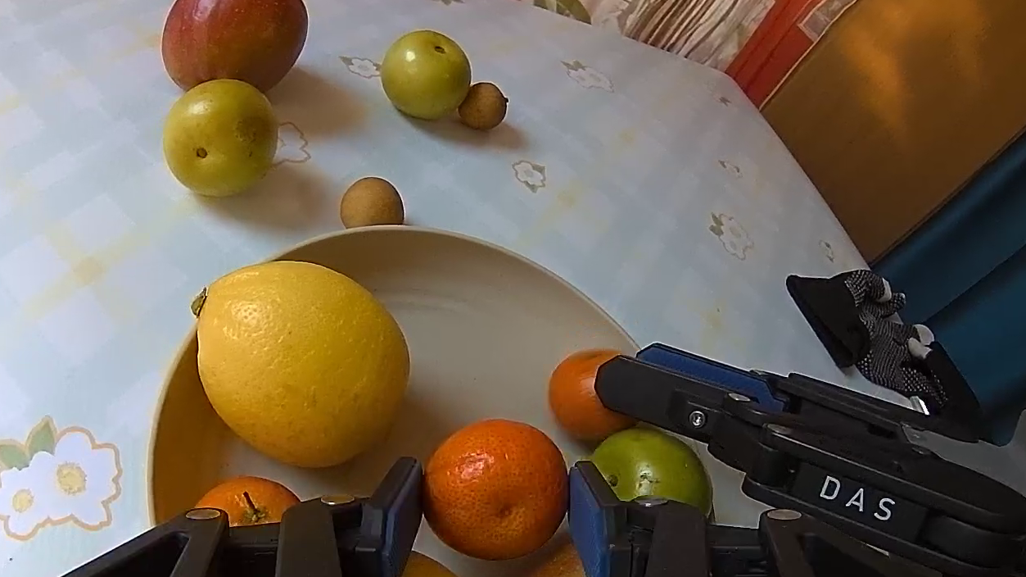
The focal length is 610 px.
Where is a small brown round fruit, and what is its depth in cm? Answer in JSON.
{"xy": [369, 201], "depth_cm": 23.7}
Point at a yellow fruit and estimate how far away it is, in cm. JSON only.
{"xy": [300, 356], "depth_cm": 14.9}
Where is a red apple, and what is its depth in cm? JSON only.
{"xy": [237, 23], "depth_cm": 22.3}
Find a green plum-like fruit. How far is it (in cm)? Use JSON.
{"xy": [423, 67], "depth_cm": 28.6}
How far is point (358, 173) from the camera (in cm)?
27.3
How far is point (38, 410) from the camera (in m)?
0.154
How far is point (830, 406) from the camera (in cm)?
20.9
